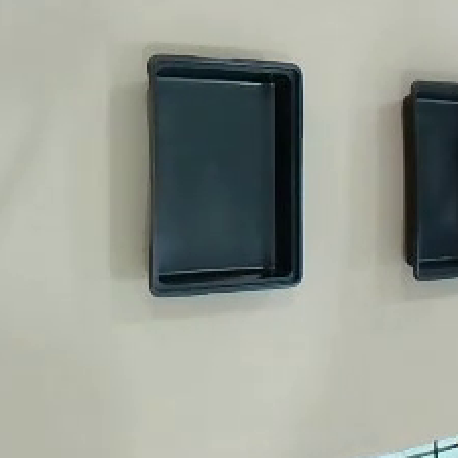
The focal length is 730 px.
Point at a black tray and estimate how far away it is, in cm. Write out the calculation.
Pixel: (222, 117)
Edges: (224, 62), (224, 290)
Apparent span = 290 - 62 = 228 px
Real span ~ 18.7 cm
Depth = focal length * real span / apparent span = 730 * 18.7 / 228 = 59.9 cm
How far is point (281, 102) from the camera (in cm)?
61.5
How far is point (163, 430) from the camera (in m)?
0.63
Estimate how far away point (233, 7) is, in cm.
59.9
